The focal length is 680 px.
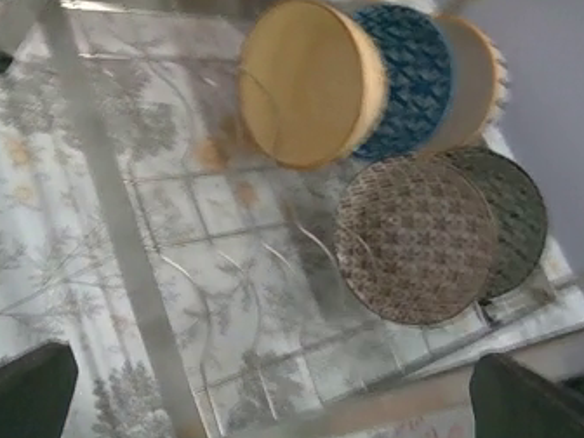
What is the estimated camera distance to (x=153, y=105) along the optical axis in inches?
18.27

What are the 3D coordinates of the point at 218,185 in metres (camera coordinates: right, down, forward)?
(-0.053, -0.024, 0.478)

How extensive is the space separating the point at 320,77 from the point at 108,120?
147 mm

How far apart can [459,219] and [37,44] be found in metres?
0.296

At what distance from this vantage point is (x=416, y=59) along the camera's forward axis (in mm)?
490

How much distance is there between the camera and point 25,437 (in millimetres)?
102

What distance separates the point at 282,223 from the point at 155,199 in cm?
10.5

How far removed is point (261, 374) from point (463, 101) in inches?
9.64

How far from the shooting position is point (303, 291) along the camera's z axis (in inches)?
19.54

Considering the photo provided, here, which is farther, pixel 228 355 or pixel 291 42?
pixel 291 42

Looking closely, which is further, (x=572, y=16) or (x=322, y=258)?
(x=572, y=16)

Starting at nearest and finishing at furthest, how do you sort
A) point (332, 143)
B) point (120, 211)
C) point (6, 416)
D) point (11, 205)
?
point (6, 416) → point (11, 205) → point (120, 211) → point (332, 143)

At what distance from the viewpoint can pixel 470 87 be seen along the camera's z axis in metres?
0.500

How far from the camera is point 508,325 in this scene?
64.3 cm

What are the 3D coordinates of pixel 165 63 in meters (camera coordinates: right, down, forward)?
(-0.091, -0.112, 0.483)

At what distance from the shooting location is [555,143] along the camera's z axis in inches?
32.50

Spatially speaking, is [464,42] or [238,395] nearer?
[238,395]

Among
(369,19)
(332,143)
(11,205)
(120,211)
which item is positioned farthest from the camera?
(369,19)

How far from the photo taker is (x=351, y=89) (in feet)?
1.494

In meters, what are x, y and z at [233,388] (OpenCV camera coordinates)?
(-0.037, 0.108, 0.431)

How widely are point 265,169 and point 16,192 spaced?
19.0 cm

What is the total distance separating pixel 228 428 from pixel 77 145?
0.200 metres

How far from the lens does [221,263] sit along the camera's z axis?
0.457 m
